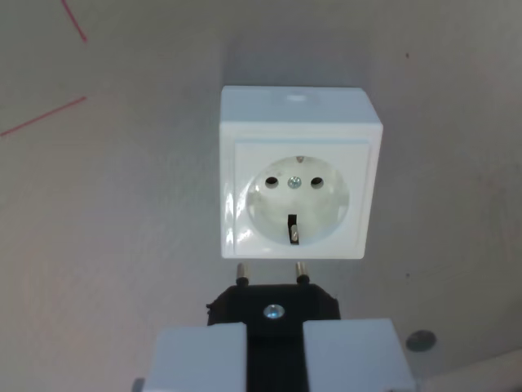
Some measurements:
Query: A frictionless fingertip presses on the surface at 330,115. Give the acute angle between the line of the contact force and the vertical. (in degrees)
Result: 89 deg
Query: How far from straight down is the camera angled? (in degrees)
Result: 28 deg
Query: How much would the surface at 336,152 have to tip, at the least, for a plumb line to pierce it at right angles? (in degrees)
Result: 6 deg
